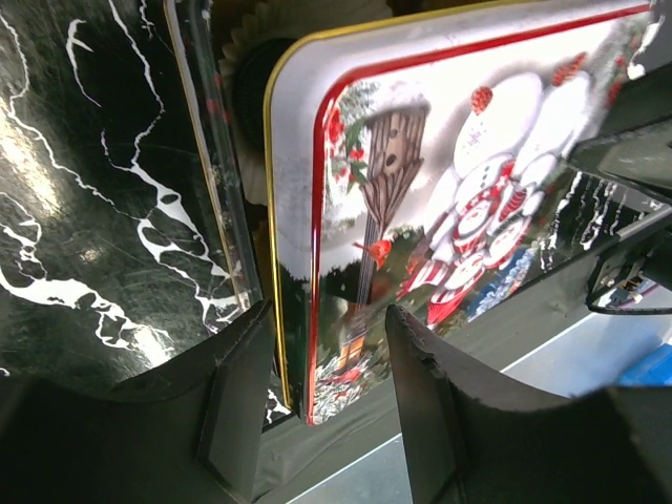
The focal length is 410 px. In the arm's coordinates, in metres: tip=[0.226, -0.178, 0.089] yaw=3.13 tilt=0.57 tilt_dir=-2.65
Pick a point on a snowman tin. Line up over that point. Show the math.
Snowman tin: pixel (414, 172)
Spot straight below the gripper: (332, 308)
Offset right in the picture ≈ 0.020 m
Offset up in the picture ≈ 0.052 m
Picture right, in the arm's axes = (cos(yaw), sin(yaw)) = (cos(3.13), sin(3.13)) = (-1.000, 0.012)
Picture up, in the arm's axes = (-sin(yaw), cos(yaw)) = (-0.012, -1.000)
Move = offset right × picture right + offset up × picture up = 0.020 × (-1.000, 0.012) + 0.052 × (-0.012, -1.000) = (-0.021, -0.052) m
Target = tip + move = (0.226, -0.178) + (-0.021, -0.052) = (0.205, -0.230) m
Length of the move = √((-0.021)² + (-0.052)²) = 0.056 m
Lined up before moving (within 0.02 m)? 0.056 ≥ 0.02, so no
